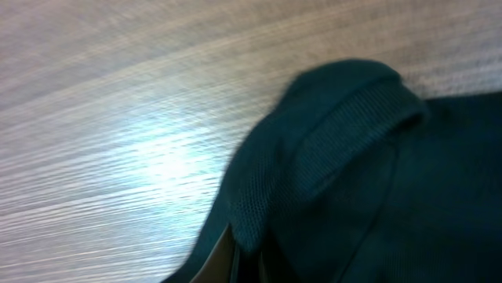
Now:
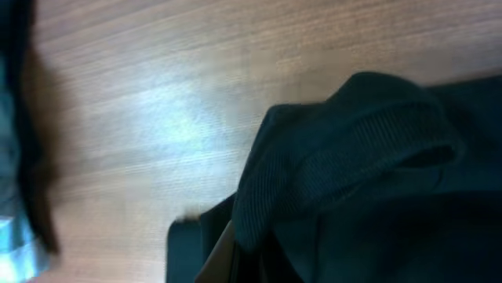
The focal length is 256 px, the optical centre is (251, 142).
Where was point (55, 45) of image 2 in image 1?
out of view
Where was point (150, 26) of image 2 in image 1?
[53, 117]
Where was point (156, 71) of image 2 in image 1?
[59, 179]
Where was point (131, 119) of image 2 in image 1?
[25, 245]
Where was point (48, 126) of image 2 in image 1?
out of view
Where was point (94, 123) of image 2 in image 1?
out of view
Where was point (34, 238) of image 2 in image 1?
out of view
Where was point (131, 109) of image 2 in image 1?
[26, 231]
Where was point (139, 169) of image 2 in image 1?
out of view
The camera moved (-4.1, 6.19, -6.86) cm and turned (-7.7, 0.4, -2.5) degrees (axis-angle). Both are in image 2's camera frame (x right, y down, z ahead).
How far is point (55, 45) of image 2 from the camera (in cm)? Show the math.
In image 1: out of view, so can't triangulate
Depth ≈ 26.1 cm
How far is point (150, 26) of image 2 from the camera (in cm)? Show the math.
In image 1: (53, 117)
Lens distortion: small
Corrected for the turn = (53, 117) rotated by (7.7, -0.4, 2.5) degrees = (47, 72)
Disparity in x = 47 - 150 = -103 px
Pixels from centre = 47 - 251 = -204 px
Depth = (focal length * move right - pixels from centre * move ahead) / disparity = (256 * (-4.1) - (-204) * (-6.86)) / (-103) = (-1049.6 - 1399.44) / (-103) = -2449.04 / (-103) = 23.8 cm
